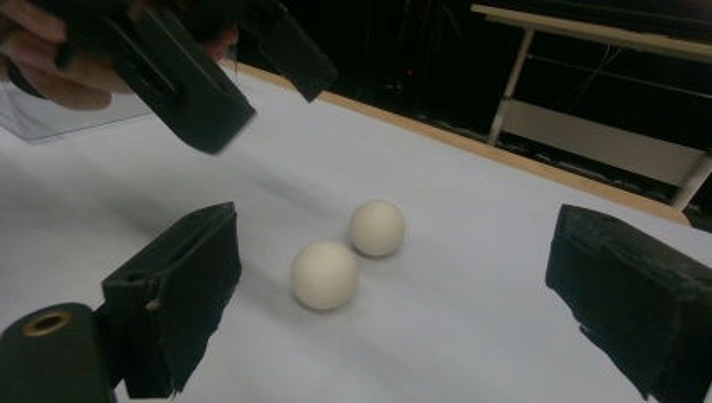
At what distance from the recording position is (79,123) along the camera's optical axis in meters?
0.363

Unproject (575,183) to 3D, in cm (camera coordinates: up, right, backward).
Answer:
(2.0, 25.0, -41.3)

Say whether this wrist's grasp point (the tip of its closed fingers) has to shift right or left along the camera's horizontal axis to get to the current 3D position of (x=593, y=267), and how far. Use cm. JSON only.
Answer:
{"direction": "right", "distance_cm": 3.9}

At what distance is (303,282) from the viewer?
20.2 centimetres

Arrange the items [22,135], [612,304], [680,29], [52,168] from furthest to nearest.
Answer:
[680,29]
[22,135]
[52,168]
[612,304]

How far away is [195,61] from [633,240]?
0.381ft

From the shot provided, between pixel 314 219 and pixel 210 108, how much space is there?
190 mm

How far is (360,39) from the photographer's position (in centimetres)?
155.7

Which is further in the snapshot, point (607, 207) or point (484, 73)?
point (484, 73)

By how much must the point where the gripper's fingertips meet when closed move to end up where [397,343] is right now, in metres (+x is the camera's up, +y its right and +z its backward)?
(-0.074, 0.015, -0.093)

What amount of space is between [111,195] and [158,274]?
10.88 inches

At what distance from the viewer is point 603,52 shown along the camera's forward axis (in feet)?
4.363

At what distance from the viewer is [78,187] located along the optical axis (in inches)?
11.41

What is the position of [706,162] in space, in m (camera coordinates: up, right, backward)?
(0.140, 1.257, -1.301)

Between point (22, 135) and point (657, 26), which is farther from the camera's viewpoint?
point (657, 26)

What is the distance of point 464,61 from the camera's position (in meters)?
1.456

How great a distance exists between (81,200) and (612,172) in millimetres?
1778

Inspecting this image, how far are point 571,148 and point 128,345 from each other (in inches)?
67.63

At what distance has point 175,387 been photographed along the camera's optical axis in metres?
0.068

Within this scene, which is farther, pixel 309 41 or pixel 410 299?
pixel 410 299

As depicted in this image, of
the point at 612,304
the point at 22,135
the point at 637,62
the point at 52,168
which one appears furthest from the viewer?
the point at 637,62

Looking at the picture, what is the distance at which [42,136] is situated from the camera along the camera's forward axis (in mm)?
344

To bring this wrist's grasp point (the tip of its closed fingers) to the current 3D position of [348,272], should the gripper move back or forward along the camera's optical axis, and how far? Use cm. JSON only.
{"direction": "forward", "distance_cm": 9.2}

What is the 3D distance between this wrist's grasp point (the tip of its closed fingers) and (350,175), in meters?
0.251

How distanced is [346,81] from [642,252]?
1.711m

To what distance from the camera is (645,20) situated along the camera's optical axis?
1023mm

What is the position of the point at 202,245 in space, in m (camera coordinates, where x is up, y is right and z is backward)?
(-0.009, -0.031, -0.074)
